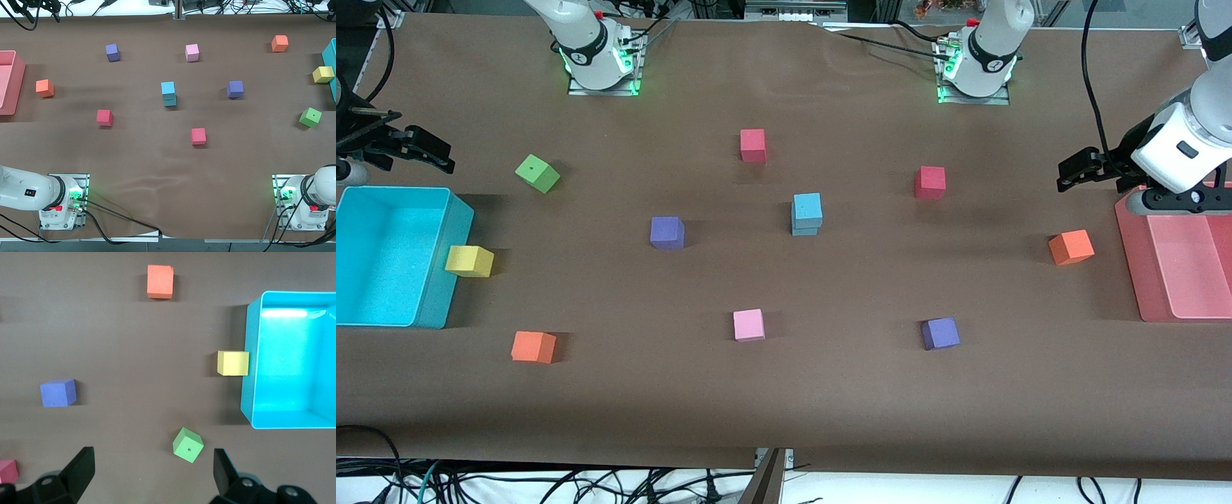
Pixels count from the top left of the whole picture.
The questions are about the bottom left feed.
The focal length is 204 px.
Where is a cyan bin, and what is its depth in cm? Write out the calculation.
Pixel: (252, 357)
Endpoints: (288, 291), (288, 428)
Apparent size = 428 - 291 = 137 px
True size: about 32.2 cm
Distance = focal length * true size / apparent size = 204 * 32.2 / 137 = 47.9 cm
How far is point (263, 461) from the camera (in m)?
0.624
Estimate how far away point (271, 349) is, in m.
0.564
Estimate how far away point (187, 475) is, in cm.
62.6
